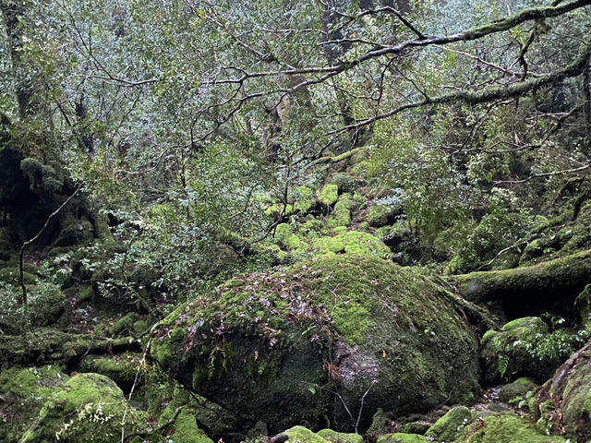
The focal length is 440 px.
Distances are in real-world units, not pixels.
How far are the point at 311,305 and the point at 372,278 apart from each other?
99cm

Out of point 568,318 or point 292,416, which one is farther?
point 568,318

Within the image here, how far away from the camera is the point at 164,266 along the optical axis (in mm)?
7977

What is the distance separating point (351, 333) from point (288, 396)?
1.03 meters

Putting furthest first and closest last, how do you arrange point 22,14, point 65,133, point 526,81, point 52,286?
1. point 65,133
2. point 22,14
3. point 52,286
4. point 526,81

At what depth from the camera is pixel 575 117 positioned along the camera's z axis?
1195 centimetres

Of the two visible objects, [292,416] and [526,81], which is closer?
[292,416]

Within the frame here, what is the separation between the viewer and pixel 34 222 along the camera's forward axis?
12727 millimetres

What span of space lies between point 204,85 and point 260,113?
1068 mm

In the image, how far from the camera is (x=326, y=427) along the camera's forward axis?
490cm

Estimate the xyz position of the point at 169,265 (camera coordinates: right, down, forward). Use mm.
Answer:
(-2288, 796, 7934)

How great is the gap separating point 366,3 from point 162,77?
21.1 m

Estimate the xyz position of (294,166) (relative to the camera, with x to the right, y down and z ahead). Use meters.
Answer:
(-0.02, -0.96, 7.66)

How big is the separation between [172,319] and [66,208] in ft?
28.4

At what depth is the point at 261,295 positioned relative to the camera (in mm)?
5668

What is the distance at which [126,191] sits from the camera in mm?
8812

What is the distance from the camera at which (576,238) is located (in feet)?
24.2

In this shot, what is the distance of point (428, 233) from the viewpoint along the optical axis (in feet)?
34.1

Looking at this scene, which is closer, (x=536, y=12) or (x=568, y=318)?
(x=536, y=12)

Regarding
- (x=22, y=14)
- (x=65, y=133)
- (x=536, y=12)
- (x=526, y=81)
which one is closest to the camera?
(x=536, y=12)

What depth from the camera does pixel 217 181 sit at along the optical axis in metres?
7.72

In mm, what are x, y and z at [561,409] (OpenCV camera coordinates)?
(1967, 1387, 3227)

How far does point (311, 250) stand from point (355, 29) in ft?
21.6
